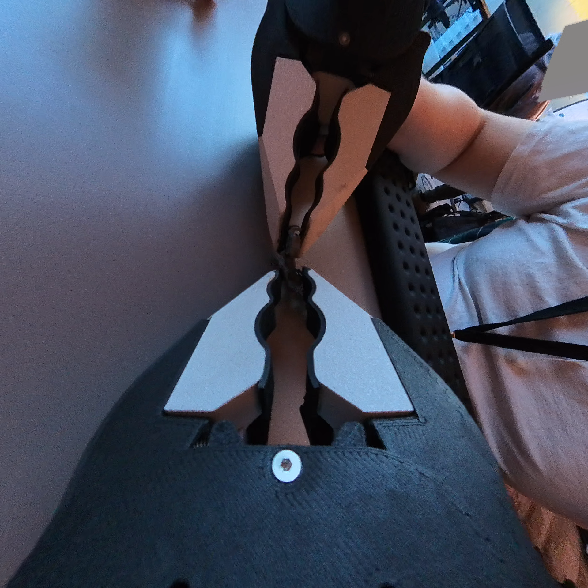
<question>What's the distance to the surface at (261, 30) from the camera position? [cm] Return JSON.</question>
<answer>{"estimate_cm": 13.1}</answer>
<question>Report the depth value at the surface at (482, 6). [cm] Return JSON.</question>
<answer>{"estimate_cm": 329.5}</answer>
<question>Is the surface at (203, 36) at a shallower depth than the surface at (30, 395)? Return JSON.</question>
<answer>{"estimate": false}</answer>
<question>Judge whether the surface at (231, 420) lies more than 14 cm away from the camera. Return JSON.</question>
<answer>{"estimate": false}</answer>
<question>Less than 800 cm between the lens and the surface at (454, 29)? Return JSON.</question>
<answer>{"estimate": true}</answer>
